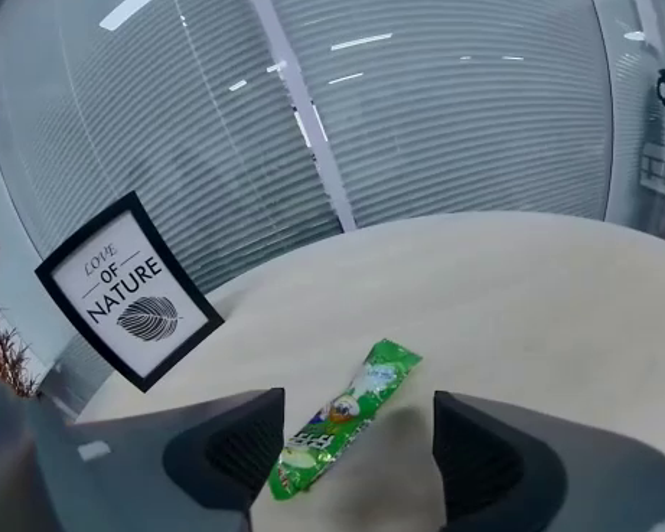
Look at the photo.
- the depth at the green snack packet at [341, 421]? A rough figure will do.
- 10 centimeters
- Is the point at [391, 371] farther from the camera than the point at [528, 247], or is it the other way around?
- the point at [528, 247]
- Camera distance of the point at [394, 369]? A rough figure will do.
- 11 centimeters
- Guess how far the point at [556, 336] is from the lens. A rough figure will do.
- 9 centimeters
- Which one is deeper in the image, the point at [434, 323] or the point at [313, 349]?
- the point at [313, 349]
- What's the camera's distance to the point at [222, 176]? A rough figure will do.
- 46 centimeters
